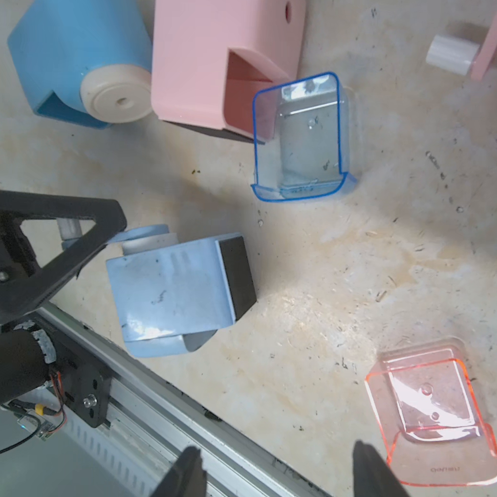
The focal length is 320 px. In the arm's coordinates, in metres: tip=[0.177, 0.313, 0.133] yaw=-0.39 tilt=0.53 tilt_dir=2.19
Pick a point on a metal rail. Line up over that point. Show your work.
Metal rail: pixel (226, 441)
Going straight down, the gripper lands at: (367, 322)
Error right in the picture ≈ -0.110 m
Error up in the picture ≈ -0.116 m
Picture right, in the arm's axes = (cos(yaw), sin(yaw)) = (cos(-0.39), sin(-0.39)) = (0.925, -0.380)
Picture up, in the arm's axes = (-sin(yaw), cos(yaw)) = (0.380, 0.925)
Move = error right × picture right + error up × picture up = -0.110 × (0.925, -0.380) + (-0.116) × (0.380, 0.925) = (-0.146, -0.066) m
Goal = tip + move = (0.177, 0.313) + (-0.146, -0.066) = (0.031, 0.247) m
Length of the move = √((-0.146)² + (-0.066)²) = 0.160 m
Lined up to begin with (within 0.02 m)? 0.160 ≥ 0.02, so no
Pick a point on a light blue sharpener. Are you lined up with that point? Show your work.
Light blue sharpener: pixel (170, 287)
Going straight down, the gripper lands at: (367, 322)
Error right in the picture ≈ -0.107 m
Error up in the picture ≈ 0.021 m
Picture right, in the arm's axes = (cos(yaw), sin(yaw)) = (cos(-0.39), sin(-0.39)) = (0.925, -0.380)
Picture up, in the arm's axes = (-sin(yaw), cos(yaw)) = (0.380, 0.925)
Move = error right × picture right + error up × picture up = -0.107 × (0.925, -0.380) + 0.021 × (0.380, 0.925) = (-0.091, 0.060) m
Goal = tip + move = (0.177, 0.313) + (-0.091, 0.060) = (0.086, 0.373) m
Length of the move = √((-0.091)² + 0.060²) = 0.109 m
Lined up (within 0.02 m)? 0.109 ≥ 0.02, so no
